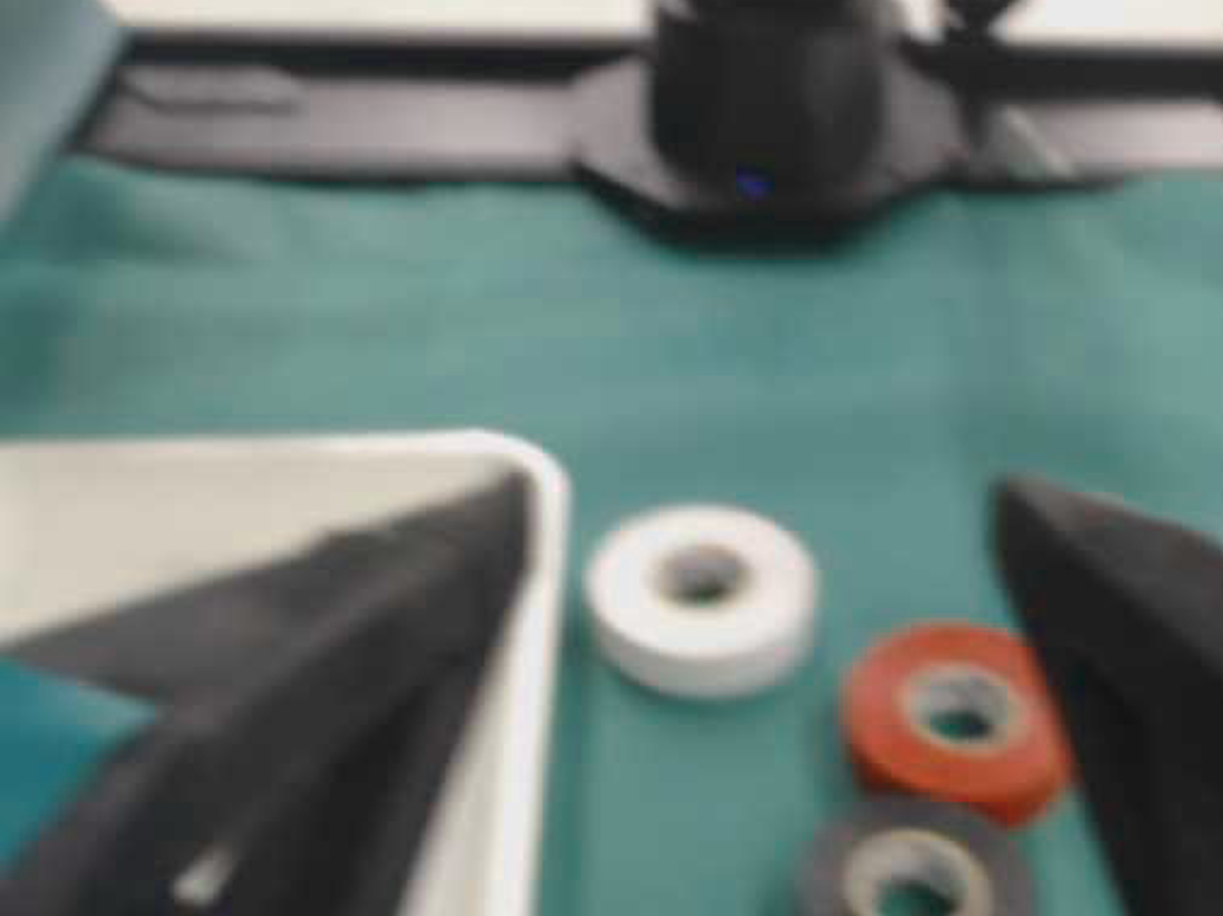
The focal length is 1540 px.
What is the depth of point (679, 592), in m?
0.56
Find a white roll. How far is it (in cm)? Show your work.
Pixel: (703, 592)
Edges: (589, 602), (814, 602)
Apparent size = 814 − 589 = 225 px
Actual size ≈ 7.7 cm
Depth = focal length × actual size ÷ apparent size = 1540 × 7.7 ÷ 225 = 52.7 cm
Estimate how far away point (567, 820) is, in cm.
47.5
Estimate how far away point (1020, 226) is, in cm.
78.0
